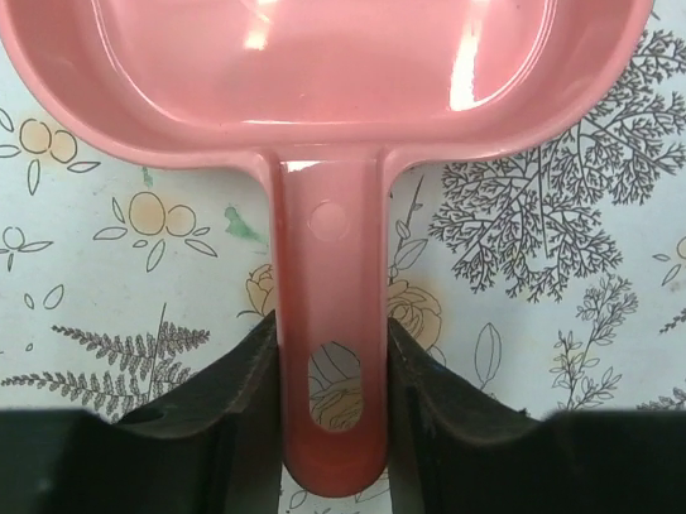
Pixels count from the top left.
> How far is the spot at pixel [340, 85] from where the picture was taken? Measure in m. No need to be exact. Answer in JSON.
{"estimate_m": 0.13}
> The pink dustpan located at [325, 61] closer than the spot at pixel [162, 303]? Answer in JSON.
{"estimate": true}
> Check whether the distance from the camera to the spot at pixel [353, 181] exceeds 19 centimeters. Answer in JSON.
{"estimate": false}
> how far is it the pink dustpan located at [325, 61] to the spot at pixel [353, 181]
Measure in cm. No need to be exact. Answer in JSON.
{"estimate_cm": 4}
